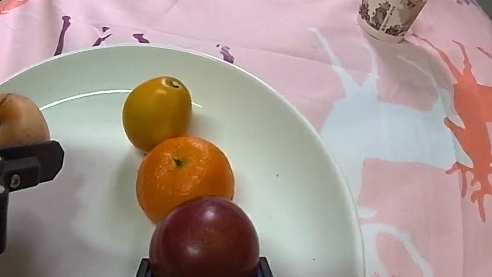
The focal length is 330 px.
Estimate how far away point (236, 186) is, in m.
0.17
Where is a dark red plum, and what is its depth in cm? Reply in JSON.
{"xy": [204, 250], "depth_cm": 10.0}
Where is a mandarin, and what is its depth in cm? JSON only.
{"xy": [184, 175], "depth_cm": 13.7}
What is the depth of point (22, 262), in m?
0.15
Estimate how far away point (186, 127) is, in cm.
16.7
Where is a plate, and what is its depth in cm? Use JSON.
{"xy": [291, 167], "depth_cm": 16.0}
